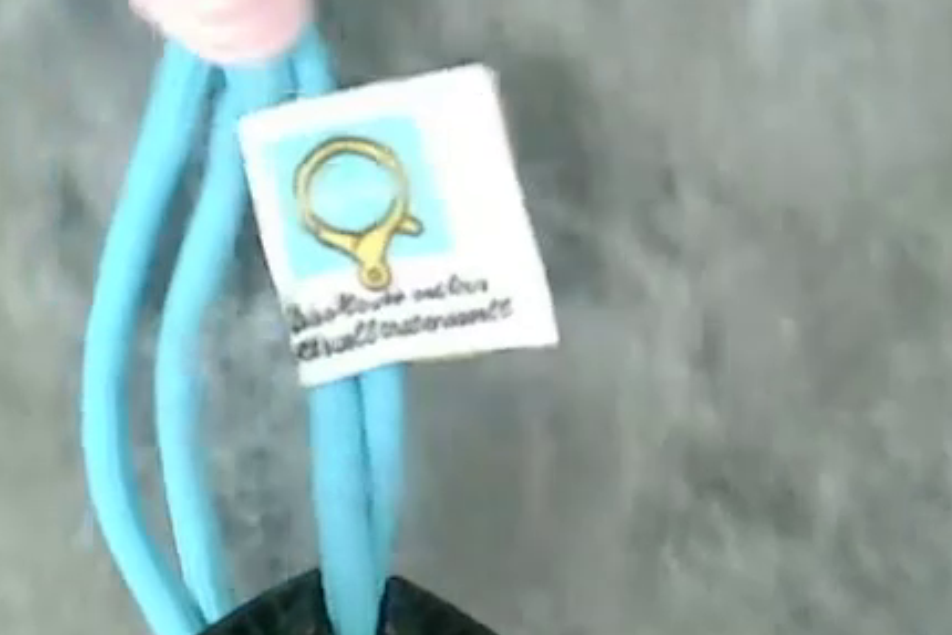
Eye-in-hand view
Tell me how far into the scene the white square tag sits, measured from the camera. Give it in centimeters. 10.9
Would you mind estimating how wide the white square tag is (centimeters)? 2.9
